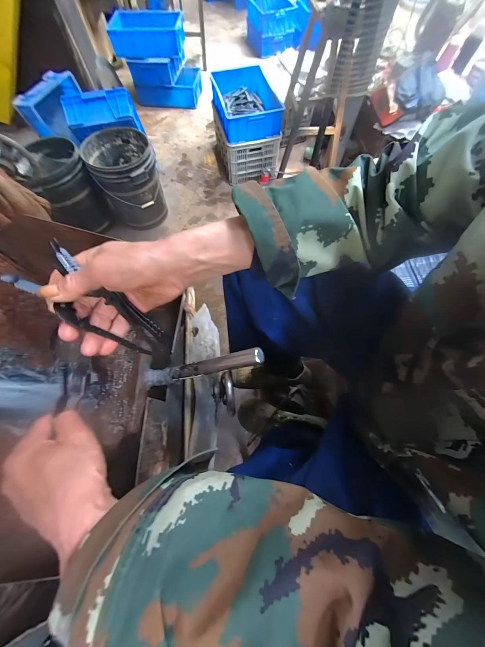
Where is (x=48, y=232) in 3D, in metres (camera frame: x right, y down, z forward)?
(-0.291, -0.136, 0.354)

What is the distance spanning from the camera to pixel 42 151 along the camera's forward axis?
138.2 centimetres

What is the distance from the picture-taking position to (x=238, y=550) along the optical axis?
0.569 ft

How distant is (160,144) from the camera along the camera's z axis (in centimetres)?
203.0

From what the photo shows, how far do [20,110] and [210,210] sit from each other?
1208 millimetres

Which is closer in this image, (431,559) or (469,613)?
(469,613)

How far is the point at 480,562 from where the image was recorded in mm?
174

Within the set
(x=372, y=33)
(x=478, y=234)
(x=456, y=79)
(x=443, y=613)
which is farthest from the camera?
(x=456, y=79)

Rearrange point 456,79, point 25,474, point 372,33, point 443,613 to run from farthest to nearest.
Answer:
point 456,79 > point 372,33 > point 25,474 > point 443,613

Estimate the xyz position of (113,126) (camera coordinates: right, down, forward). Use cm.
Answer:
(-73.8, -113.2, 135.4)

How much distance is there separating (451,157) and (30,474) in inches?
16.82

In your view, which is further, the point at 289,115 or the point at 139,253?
the point at 289,115

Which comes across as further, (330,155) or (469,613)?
(330,155)

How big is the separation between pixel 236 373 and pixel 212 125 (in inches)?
95.15

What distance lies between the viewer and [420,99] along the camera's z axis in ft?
3.85

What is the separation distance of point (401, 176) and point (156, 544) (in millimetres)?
356

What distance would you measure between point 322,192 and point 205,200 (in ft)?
5.75

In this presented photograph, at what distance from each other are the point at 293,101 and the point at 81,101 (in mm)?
1319

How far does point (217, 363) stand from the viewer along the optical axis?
292 millimetres

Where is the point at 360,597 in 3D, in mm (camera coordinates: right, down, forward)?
(71, 166, 143)

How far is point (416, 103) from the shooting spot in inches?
46.26

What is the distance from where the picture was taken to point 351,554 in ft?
0.54

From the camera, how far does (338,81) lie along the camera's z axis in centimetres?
102.5
